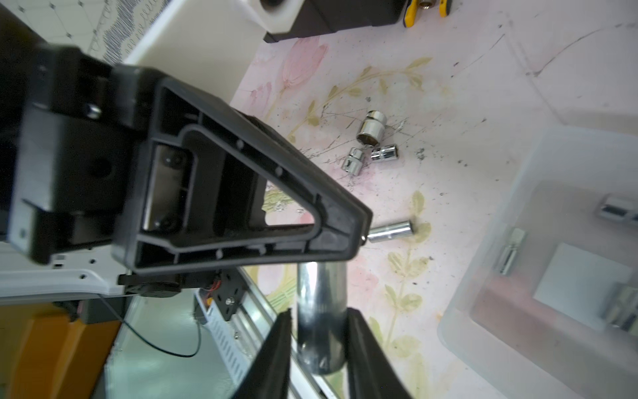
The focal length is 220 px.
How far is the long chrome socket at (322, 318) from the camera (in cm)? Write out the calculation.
True span: about 1.8 cm
Edges: (296, 318), (344, 319)
Apparent span = sqrt((344 - 296)^2 + (319 - 318)^2) = 48 px
Distance = focal length * true span / apparent span = 220 * 1.8 / 48 = 8.2 cm
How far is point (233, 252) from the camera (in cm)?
8.3
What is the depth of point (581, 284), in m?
0.160
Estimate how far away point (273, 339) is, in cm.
7.6
